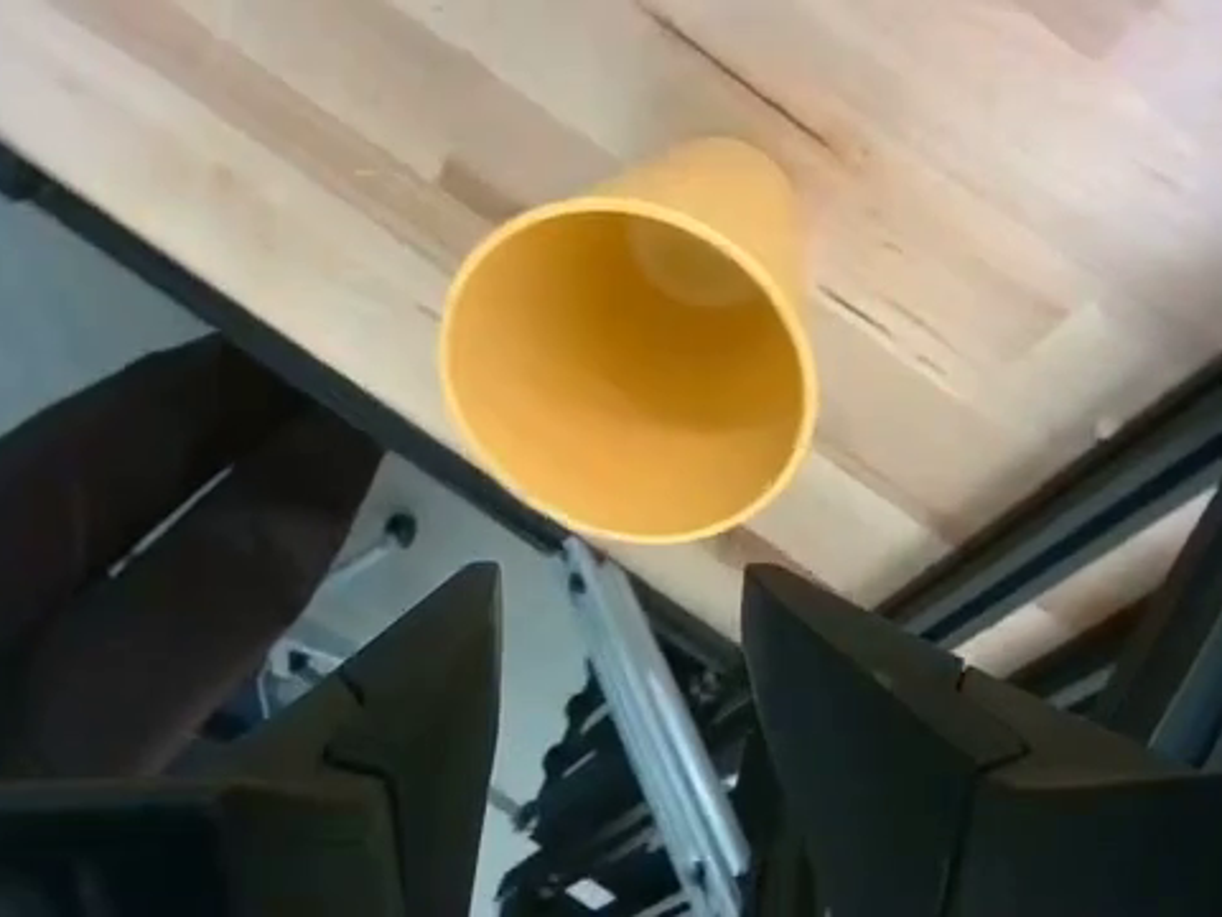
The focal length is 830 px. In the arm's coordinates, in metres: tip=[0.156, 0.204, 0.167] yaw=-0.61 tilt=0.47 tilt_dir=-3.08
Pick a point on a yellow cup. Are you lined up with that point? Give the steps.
Yellow cup: at (627, 347)
Going straight down, the gripper lands at: (824, 183)
Gap right in the picture ≈ -0.043 m
Gap up in the picture ≈ -0.038 m
Picture right, in the arm's axes = (cos(yaw), sin(yaw)) = (cos(-0.61), sin(-0.61)) = (0.820, -0.573)
Picture up, in the arm's axes = (-sin(yaw), cos(yaw)) = (0.573, 0.820)
Move = gap right × picture right + gap up × picture up = -0.043 × (0.820, -0.573) + (-0.038) × (0.573, 0.820) = (-0.057, -0.007) m
Target = tip + move = (0.156, 0.204) + (-0.057, -0.007) = (0.099, 0.197) m
Length of the move = √((-0.057)² + (-0.007)²) = 0.057 m
Lined up (within 0.02 m)? 0.057 ≥ 0.02, so no
